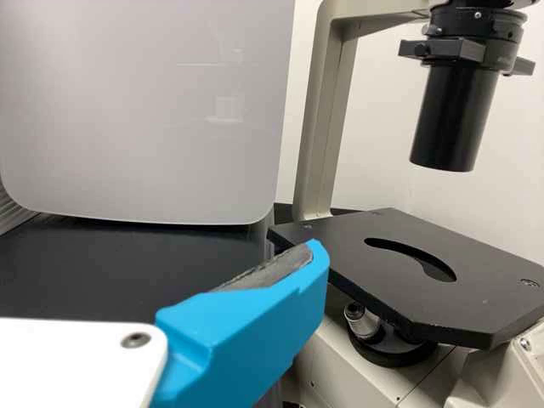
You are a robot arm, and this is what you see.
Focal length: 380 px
The surface at [451, 12] — depth? Reply in plain English.

I'd estimate 27.1 cm.

What's the straight distance from the surface at [510, 305] over to the surface at [528, 326]? Reply in plain English.

The distance is about 1.8 cm.

distance from camera to the surface at [364, 15]? Reply in plain English.

That's 34.7 cm.

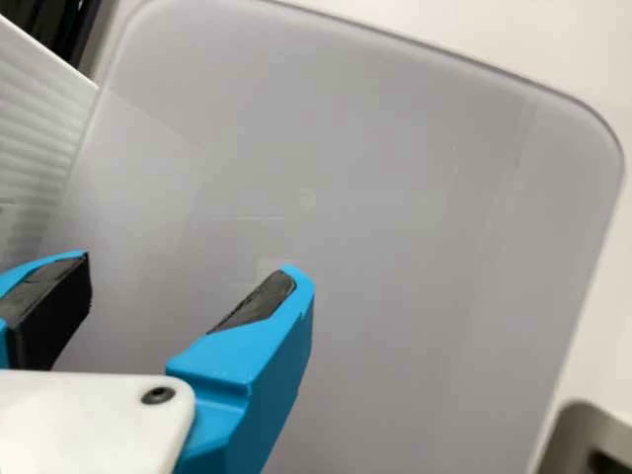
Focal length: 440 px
The surface at [554, 425] — depth? Reply in plain English.

I'd estimate 26.1 cm.

